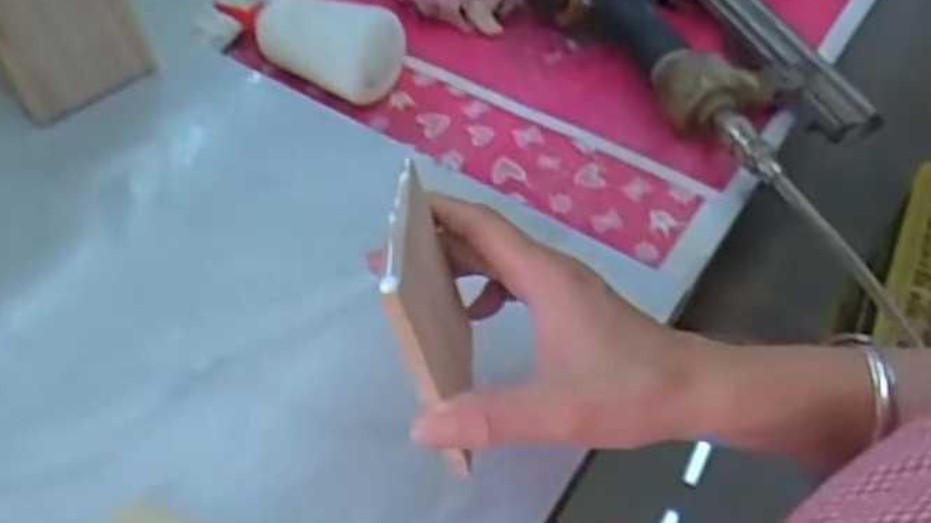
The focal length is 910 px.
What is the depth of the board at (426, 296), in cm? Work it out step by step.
Edge pixels: (400, 174), (472, 387)
Physical span ≈ 9.5 cm
Span in pixels = √((472 − 400)² + (387 − 174)²) = 225 px
Distance from the camera = focal length × physical span ÷ span in pixels = 910 × 9.5 ÷ 225 = 38.4 cm
